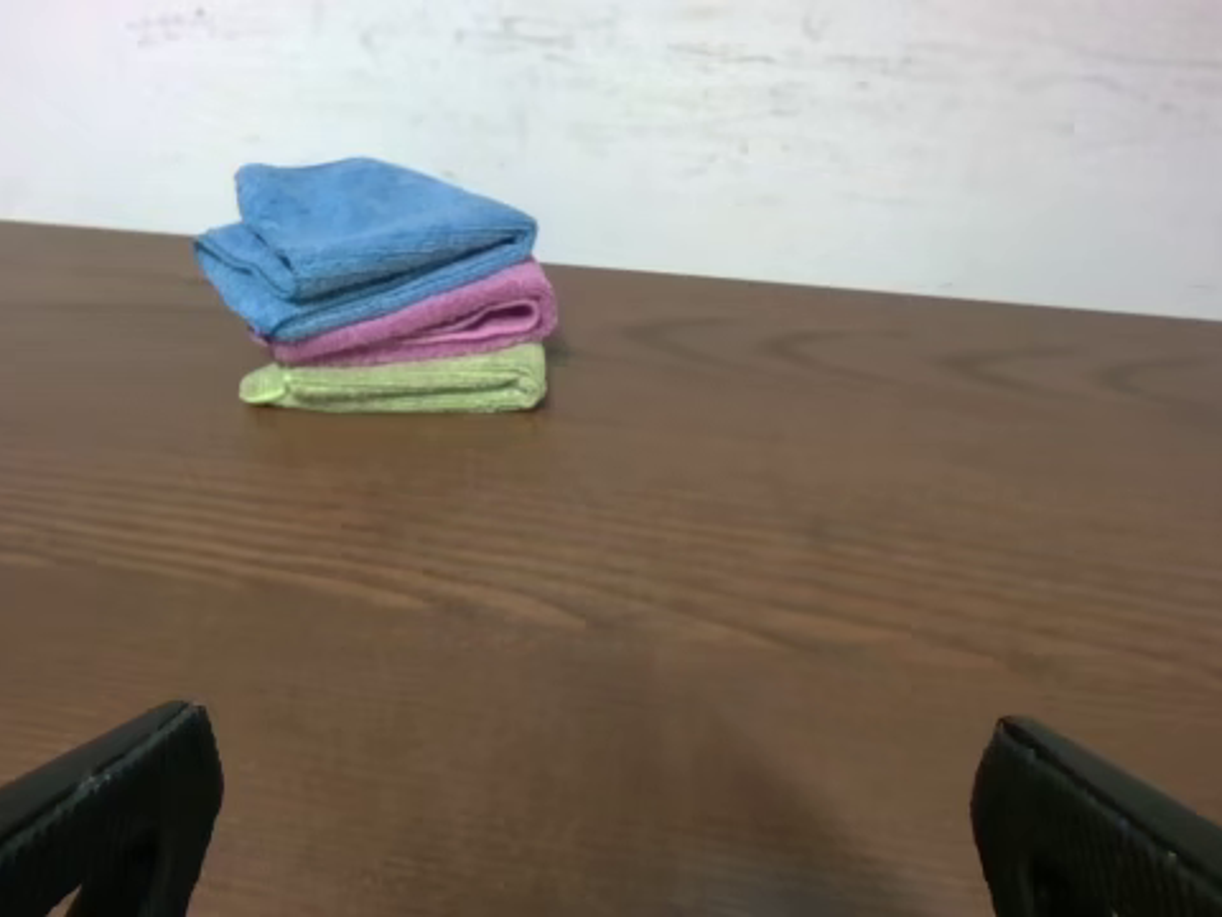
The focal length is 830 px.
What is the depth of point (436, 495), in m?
0.38
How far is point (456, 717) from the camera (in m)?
0.28
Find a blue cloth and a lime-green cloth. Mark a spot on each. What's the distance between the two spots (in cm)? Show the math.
Blue cloth: pixel (362, 238), depth ≈ 41.2 cm
Lime-green cloth: pixel (479, 383), depth ≈ 43.0 cm
Gap across the image ≈ 9.1 cm
Depth gap = 43.0 - 41.2 = 1.8 cm
Distance = √(gap across the image² + depth gap²) = √(9.1² + 1.8²) = 9.3 cm
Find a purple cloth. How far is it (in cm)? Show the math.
Position in the image: (492, 314)
Edge pixels: (326, 366), (554, 293)
Apparent size = √((554 - 326)² + (366 - 293)²) = 239 px
Real size ≈ 12.5 cm
Distance = focal length × real size / apparent size = 830 × 12.5 / 239 = 43.4 cm
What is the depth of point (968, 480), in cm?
40.6
